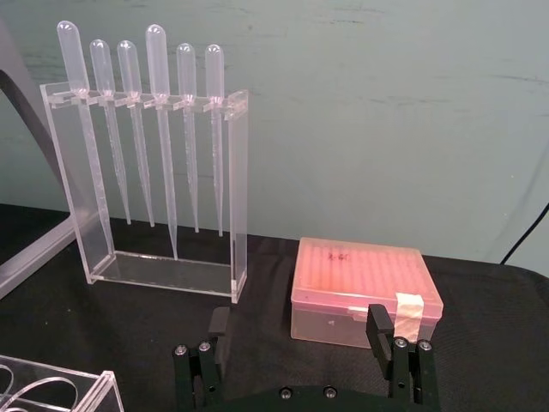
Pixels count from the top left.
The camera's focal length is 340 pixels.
Is the point at <190, 106> or is the point at <499, 293> the farther one from the camera? Format: JSON
=> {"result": "point at <499, 293>"}
I want to know how far the point at <188, 323> is from the camera. (Unit: cm) Format: JSON
=> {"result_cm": 30.3}
Out of the point at <415, 140> and the point at <497, 319>, which is closer in? Format: JSON
=> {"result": "point at <497, 319>"}
In this photo, does the point at <261, 131> lie less than 38 centimetres from the point the shot was taken from? Format: JSON
=> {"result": false}
What's the length of the vector from the point at <415, 140> to the point at <188, 323> (cm)? Format: JSON
=> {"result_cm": 56.1}
Between the point at <497, 319> and the point at <261, 131>, what's the distance (cm)? Format: JSON
=> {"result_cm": 52.2}
